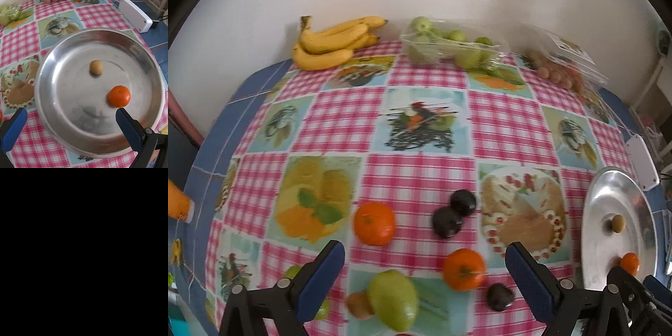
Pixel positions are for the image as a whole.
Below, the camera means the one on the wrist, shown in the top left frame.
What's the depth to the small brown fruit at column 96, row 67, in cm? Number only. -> 17.3
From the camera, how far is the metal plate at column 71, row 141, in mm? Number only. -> 134
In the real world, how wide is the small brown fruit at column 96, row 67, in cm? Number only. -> 2.4
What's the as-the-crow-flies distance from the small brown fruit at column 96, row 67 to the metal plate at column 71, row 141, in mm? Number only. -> 126
